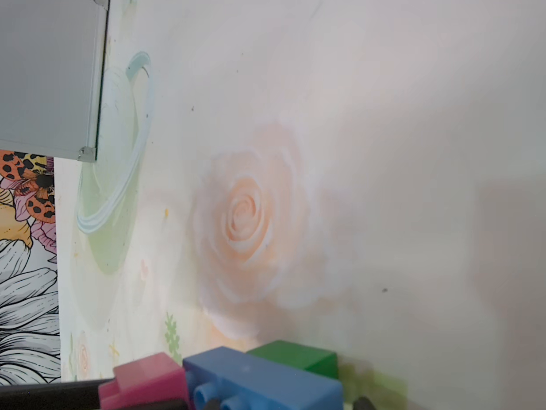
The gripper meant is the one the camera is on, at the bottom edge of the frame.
Q1. In which direction and by how much should the end effector translate sideways to align with the dark green brick at pixel (317, 361)? Roughly is fine.
A1. 11 mm right

Q2. What distance lies between the light-blue brick at pixel (282, 405) and the tips of the gripper? Roughly is fine.
A2. approximately 12 mm

Q3. How far to go forward till I'm level with the dark green brick at pixel (317, 361)? Roughly is fine.
A3. approximately 19 mm

